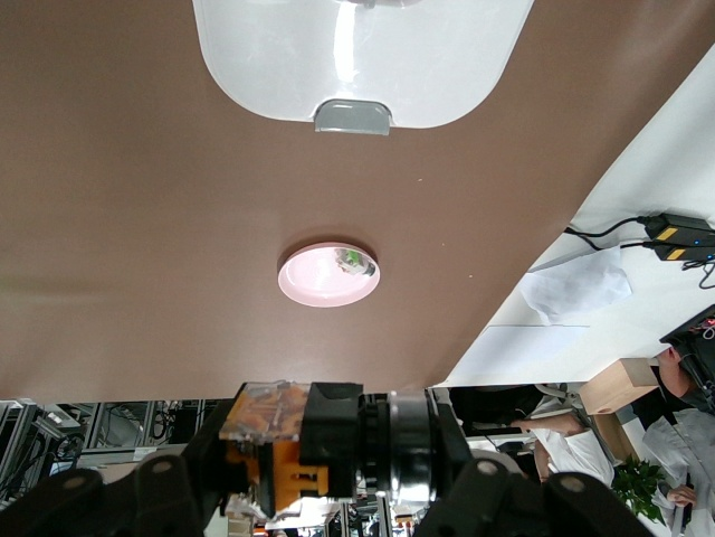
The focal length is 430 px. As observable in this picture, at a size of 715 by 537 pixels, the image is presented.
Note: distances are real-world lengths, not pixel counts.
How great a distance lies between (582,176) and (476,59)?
1.364 ft

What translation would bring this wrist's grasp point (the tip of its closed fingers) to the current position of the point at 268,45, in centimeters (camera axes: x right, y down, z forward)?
(-5.6, -22.6, 14.6)

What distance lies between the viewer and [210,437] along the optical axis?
12.9 centimetres

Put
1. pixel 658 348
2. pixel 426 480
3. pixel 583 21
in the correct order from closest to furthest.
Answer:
pixel 426 480 → pixel 583 21 → pixel 658 348

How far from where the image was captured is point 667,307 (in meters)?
1.085

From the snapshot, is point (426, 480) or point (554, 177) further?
point (554, 177)

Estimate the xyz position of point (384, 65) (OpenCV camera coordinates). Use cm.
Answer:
(1.8, -16.0, 33.2)

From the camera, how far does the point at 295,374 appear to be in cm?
115.2

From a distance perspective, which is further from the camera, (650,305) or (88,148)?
(650,305)

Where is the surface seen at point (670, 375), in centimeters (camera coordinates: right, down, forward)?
(98.2, 32.3, 136.0)

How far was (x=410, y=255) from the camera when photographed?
0.785m

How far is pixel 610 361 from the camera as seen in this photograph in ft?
4.447

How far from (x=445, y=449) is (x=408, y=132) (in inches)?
19.70

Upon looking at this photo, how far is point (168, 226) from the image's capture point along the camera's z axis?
2.152 ft

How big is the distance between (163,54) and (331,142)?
0.697ft

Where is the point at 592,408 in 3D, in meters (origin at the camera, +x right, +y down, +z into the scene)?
(0.784, 0.459, 1.455)

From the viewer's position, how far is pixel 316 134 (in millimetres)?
554

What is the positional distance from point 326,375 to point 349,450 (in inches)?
42.71

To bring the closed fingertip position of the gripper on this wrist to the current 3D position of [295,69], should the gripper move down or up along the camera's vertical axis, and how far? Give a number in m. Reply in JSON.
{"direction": "up", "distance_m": 0.216}

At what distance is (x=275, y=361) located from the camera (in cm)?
108.2

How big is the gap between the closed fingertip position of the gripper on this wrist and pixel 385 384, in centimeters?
115.6

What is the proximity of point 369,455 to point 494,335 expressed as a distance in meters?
1.037

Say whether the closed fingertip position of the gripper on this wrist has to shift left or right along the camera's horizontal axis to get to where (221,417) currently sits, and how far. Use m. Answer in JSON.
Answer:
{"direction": "left", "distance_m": 0.035}

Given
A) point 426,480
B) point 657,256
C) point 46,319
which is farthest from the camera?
point 657,256

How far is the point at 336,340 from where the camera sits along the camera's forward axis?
1022 mm

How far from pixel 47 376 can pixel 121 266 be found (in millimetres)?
514
